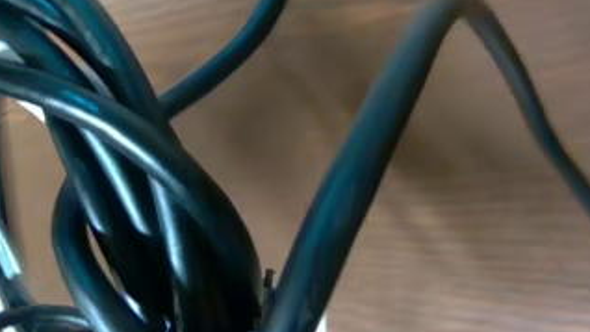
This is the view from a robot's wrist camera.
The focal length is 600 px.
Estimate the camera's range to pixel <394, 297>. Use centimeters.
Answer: From where the picture was taken, pixel <394, 297> is about 25.9 centimeters away.
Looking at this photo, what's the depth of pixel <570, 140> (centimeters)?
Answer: Pixel <570, 140> sits 22.9 centimeters from the camera.
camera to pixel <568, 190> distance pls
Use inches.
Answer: The depth of pixel <568, 190> is 8.9 inches.
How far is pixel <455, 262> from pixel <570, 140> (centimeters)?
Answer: The 3D distance between pixel <455, 262> and pixel <570, 140> comes to 6.0 centimeters.
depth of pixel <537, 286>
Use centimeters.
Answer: Seen from the camera, pixel <537, 286> lies at a depth of 22.6 centimeters.
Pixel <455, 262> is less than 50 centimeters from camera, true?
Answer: yep
